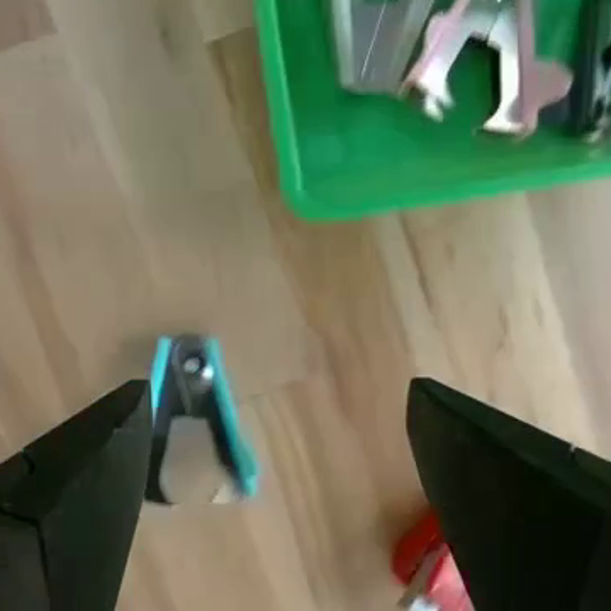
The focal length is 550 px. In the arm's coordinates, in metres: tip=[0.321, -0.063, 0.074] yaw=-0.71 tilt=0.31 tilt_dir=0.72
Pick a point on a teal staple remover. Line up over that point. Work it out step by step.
Teal staple remover: pixel (197, 416)
Spot straight below the gripper: (252, 344)
Offset right in the image: about -0.019 m
Offset up in the image: about -0.022 m
Image right, in the arm's axes = (cos(yaw), sin(yaw)) = (cos(-0.71), sin(-0.71)) = (0.758, -0.652)
Image up, in the arm's axes = (-sin(yaw), cos(yaw)) = (0.652, 0.758)
Move = offset right * image right + offset up * image up = -0.019 * (0.758, -0.652) + (-0.022) * (0.652, 0.758) = (-0.029, -0.004) m
Target = tip + move = (0.321, -0.063) + (-0.029, -0.004) = (0.292, -0.067) m
Distance to move = sqrt((-0.029)^2 + (-0.004)^2) = 0.029 m
Already lined up (within 0.02 m)? 0.029 >= 0.02, so no
